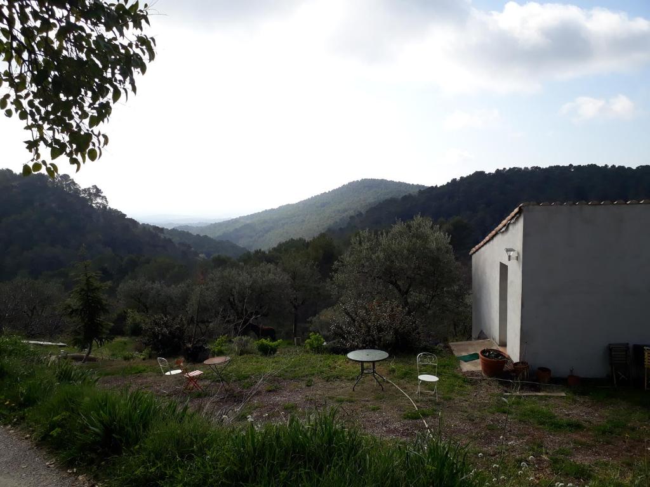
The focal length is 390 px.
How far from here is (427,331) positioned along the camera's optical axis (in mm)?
12914

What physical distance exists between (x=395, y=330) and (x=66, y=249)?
3852 centimetres

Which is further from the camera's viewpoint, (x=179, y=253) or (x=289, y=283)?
(x=179, y=253)

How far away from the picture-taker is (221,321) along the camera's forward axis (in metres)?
21.6

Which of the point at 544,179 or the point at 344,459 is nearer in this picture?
the point at 344,459

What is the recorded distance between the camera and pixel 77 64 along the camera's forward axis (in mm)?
2893

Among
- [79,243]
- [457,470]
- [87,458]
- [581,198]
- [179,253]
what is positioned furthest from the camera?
[179,253]

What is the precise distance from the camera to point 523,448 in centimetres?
504

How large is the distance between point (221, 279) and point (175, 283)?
408 inches

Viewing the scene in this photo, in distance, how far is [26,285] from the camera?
936 inches

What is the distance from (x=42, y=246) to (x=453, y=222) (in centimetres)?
3728

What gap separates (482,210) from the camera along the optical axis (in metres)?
38.4

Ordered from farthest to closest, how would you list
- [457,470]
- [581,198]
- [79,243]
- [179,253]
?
[179,253], [79,243], [581,198], [457,470]

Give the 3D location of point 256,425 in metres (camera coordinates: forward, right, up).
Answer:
(3.99, -0.69, -1.85)

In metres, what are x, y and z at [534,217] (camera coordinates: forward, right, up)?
(7.99, 4.25, 0.54)

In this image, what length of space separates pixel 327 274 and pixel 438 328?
17.1 meters

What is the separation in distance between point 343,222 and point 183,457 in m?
56.4

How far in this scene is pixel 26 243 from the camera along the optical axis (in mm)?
36875

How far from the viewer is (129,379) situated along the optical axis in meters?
9.02

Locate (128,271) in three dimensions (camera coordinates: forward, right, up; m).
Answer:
(37.03, -18.50, -2.66)

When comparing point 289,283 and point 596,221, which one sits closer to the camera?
point 596,221

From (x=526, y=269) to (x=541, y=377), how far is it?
214cm

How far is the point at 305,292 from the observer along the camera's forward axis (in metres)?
28.8
